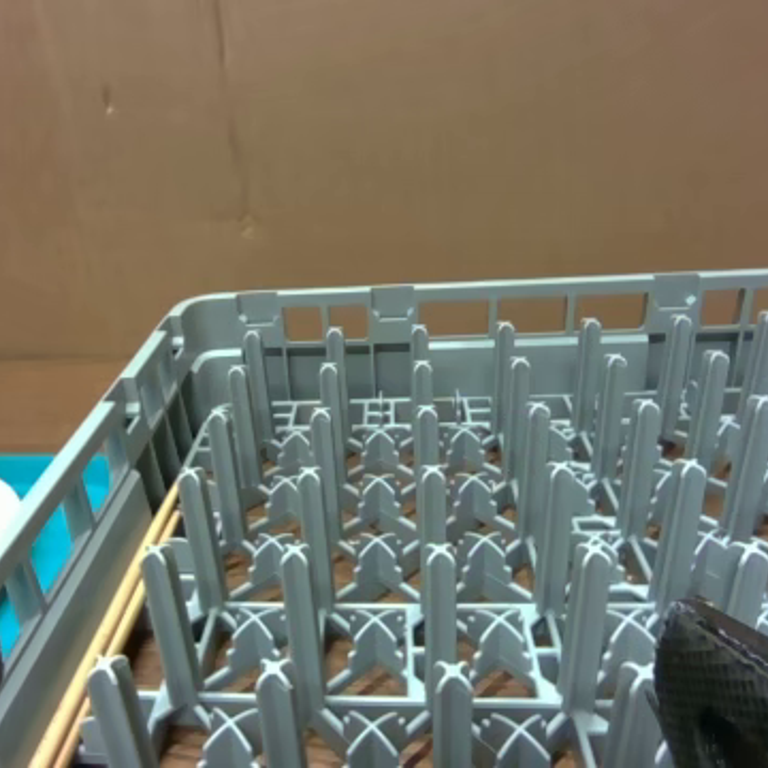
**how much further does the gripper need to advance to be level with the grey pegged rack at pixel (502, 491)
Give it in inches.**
10.6 in

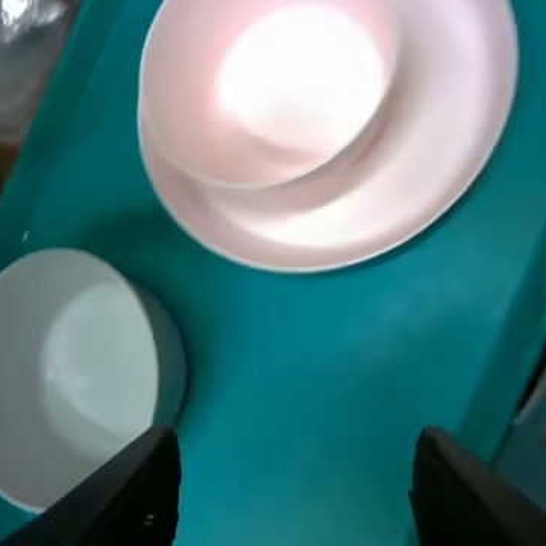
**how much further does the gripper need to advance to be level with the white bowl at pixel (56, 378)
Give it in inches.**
6.2 in

